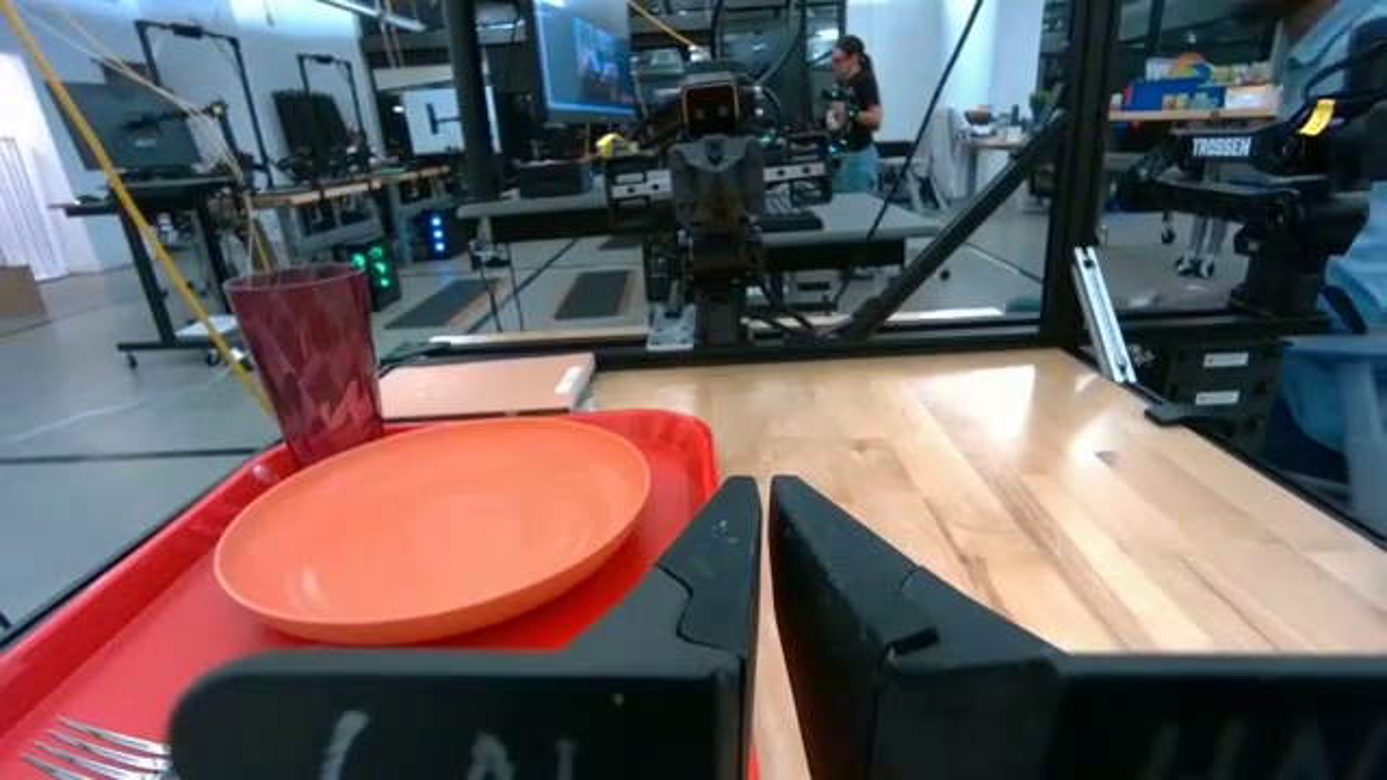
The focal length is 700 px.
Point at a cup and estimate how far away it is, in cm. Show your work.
Pixel: (300, 306)
Opposite edges: (289, 268), (359, 443)
Apparent span = sqrt((359 - 289)**2 + (443 - 268)**2) = 188 px
True span ~ 13.5 cm
Distance = focal length * true span / apparent span = 700 * 13.5 / 188 = 50.3 cm
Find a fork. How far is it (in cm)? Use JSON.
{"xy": [83, 737], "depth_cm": 32.3}
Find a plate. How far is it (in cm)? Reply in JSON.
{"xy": [421, 538], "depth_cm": 45.8}
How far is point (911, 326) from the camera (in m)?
0.82
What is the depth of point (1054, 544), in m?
0.42
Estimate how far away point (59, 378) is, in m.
3.86
